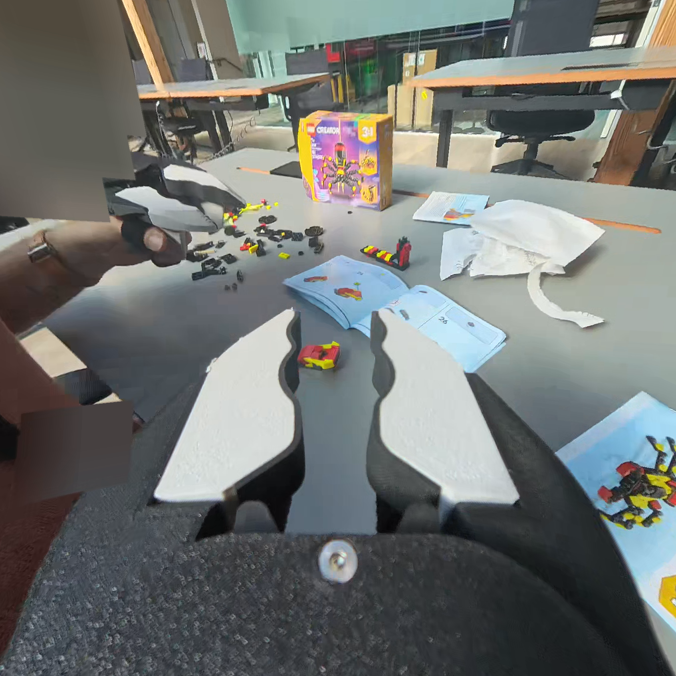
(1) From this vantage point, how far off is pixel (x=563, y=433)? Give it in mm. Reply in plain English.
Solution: The distance from the camera to pixel (x=563, y=433) is 249 mm.
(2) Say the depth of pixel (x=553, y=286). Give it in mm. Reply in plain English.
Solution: The camera's distance to pixel (x=553, y=286) comes out to 382 mm.
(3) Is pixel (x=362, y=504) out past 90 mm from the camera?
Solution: Yes.
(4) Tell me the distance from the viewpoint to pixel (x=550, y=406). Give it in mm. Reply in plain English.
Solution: From the lens, pixel (x=550, y=406) is about 267 mm away.
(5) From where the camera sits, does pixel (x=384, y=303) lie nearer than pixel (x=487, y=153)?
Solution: Yes.
